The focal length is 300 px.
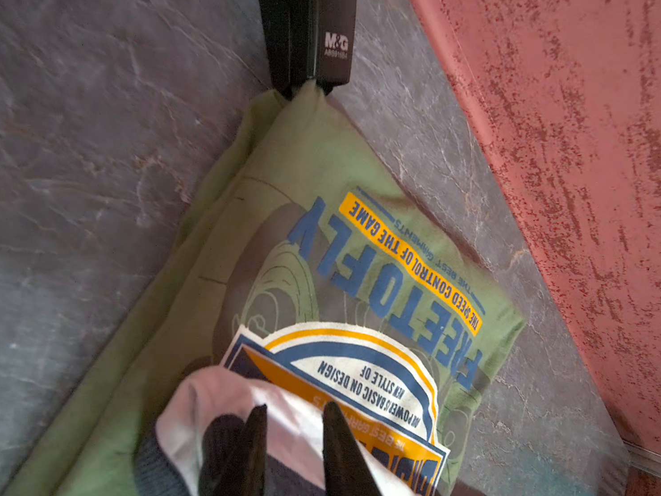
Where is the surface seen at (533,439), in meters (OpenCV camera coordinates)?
(0.231, 0.207, 0.378)

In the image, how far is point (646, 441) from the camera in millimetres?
661

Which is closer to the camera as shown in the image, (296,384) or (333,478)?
(333,478)

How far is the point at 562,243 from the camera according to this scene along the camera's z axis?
0.37 metres

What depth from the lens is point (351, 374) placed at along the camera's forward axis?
155 mm

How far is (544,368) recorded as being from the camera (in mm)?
394

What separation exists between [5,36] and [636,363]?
2.266 ft

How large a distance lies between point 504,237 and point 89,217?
1.101ft

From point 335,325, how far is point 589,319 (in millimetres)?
460

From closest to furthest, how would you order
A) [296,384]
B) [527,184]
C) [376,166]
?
1. [296,384]
2. [376,166]
3. [527,184]

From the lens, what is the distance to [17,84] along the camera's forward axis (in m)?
0.09

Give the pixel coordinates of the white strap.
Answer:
(195, 400)

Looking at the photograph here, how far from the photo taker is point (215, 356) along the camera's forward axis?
4.29 inches

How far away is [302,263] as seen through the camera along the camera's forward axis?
0.14 m

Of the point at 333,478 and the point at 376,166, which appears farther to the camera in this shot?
the point at 376,166

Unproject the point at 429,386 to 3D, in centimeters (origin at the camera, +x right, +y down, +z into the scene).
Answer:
(5.7, 7.7, 18.7)

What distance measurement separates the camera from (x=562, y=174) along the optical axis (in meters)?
0.30

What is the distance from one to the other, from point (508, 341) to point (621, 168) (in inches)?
6.53
